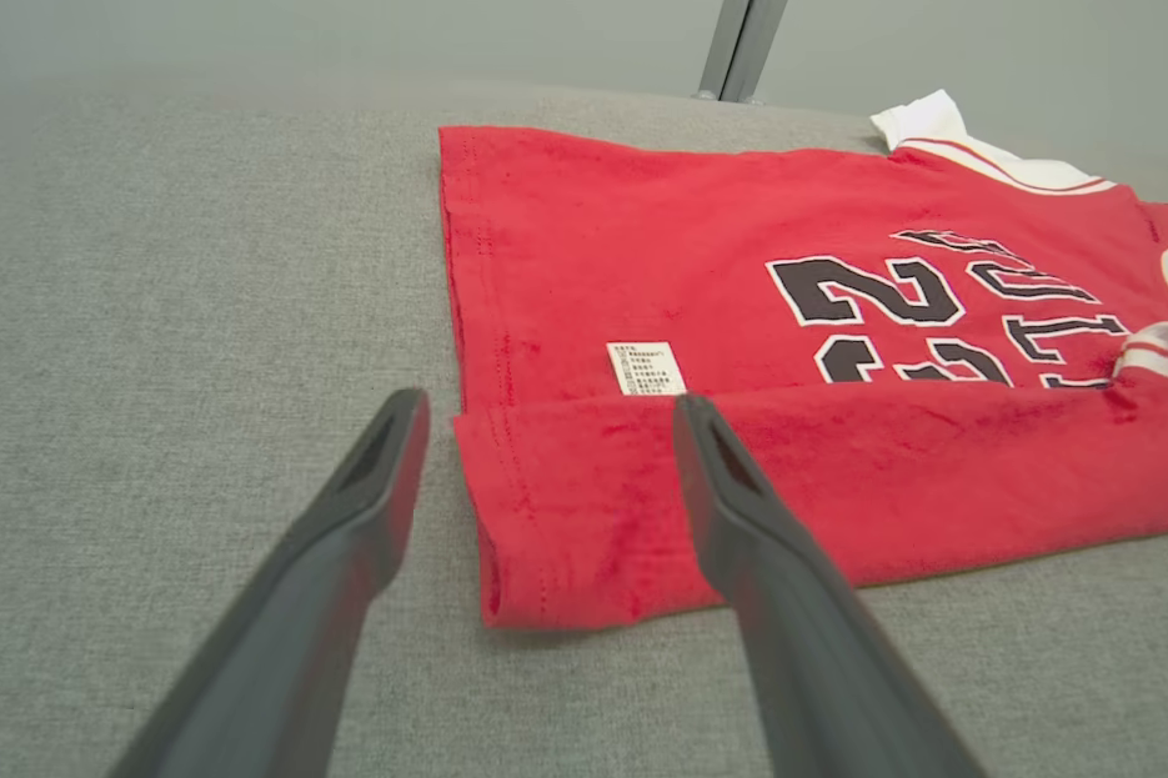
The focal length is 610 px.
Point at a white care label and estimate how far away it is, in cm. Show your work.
Position in the image: (641, 360)
Edges: (614, 370), (678, 368)
Apparent size = √((678 − 614)² + (370 − 368)²) = 64 px
Physical size ≈ 2.4 cm
Depth = focal length × physical size ÷ apparent size = 610 × 2.4 ÷ 64 = 22.9 cm
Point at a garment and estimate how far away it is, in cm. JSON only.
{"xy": [997, 376], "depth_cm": 24.4}
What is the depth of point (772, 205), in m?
0.313
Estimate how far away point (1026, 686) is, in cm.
17.8
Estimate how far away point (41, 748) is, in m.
0.142
